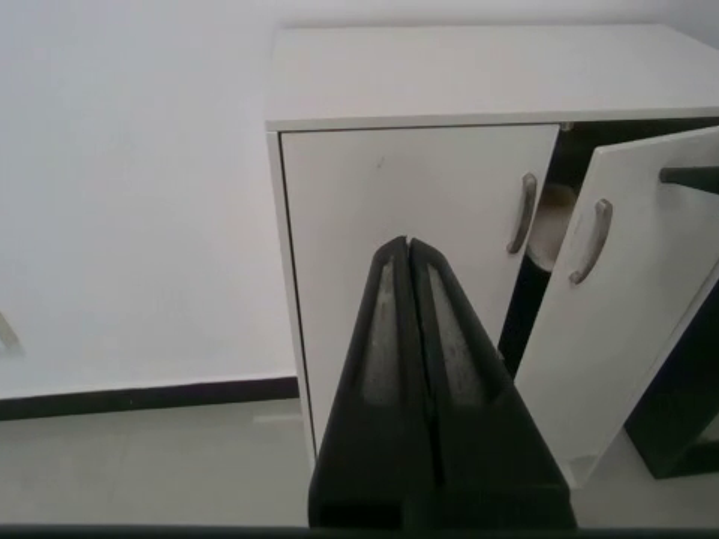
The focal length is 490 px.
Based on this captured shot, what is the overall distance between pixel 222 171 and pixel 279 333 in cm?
38.2

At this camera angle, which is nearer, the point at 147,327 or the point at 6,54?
the point at 6,54

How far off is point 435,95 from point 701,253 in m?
0.40

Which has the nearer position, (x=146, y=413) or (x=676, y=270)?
(x=676, y=270)

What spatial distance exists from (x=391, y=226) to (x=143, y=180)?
47.2cm

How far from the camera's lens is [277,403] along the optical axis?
1144 mm

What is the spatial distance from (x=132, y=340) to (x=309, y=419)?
1.631ft

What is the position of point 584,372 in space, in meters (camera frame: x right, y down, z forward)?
(0.336, 0.153, 0.725)

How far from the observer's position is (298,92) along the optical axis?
465 mm

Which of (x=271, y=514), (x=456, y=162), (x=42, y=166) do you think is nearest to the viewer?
(x=456, y=162)

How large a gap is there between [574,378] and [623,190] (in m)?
0.34

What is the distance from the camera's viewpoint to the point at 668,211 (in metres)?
0.53

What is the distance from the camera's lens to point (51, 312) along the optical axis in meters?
0.93

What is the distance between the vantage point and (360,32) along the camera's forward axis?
25.24 inches

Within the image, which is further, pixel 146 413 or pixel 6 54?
pixel 146 413

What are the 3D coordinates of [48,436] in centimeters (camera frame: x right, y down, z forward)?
(-68.4, 36.8, 108.9)

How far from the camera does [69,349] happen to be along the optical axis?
100.4 cm

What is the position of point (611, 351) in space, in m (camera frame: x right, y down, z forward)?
(0.363, 0.117, 0.698)

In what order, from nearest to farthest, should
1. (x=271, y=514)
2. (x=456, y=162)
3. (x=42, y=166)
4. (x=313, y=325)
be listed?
(x=456, y=162) < (x=313, y=325) < (x=42, y=166) < (x=271, y=514)

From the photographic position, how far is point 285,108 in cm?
43.3

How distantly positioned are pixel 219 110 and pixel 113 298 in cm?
43.8

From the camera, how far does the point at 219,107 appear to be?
71.2cm

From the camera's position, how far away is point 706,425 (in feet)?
2.78
